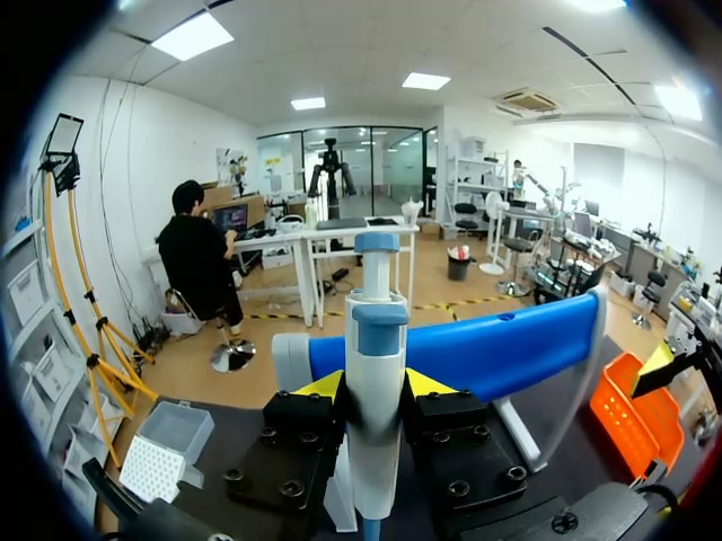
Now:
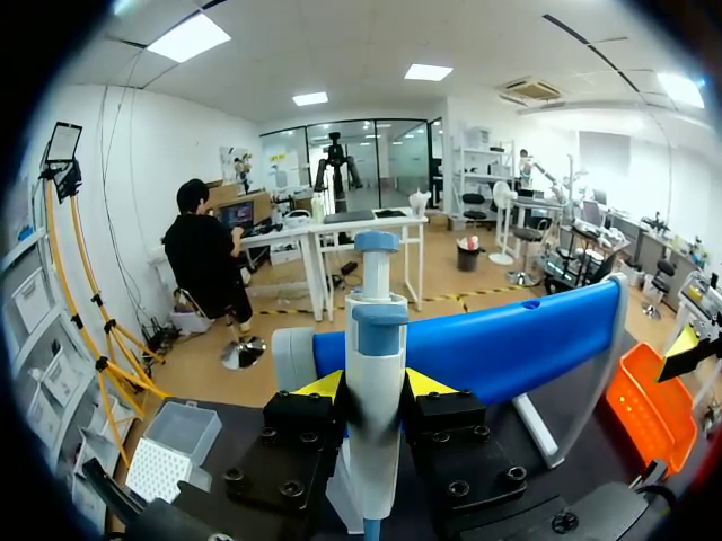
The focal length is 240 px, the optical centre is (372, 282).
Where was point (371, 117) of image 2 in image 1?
[367, 124]
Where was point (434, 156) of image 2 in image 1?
[429, 164]
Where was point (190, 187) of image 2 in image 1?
[185, 188]
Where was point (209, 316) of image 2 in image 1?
[200, 317]
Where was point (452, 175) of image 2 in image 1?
[446, 184]
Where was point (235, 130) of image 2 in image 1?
[232, 131]
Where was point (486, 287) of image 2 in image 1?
[476, 297]
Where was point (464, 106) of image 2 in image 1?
[460, 116]
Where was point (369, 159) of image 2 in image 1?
[363, 166]
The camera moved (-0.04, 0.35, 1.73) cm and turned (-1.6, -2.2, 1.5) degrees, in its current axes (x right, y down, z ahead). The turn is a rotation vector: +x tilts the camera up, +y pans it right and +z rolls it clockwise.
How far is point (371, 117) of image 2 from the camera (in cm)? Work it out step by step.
Match in image 1: (367, 124)
Lens distortion: too large to triangulate
Depth by eye ≈ 449.6 cm
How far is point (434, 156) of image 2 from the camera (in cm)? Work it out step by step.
Match in image 1: (429, 164)
Lens distortion: too large to triangulate
Depth by eye ≈ 485.4 cm
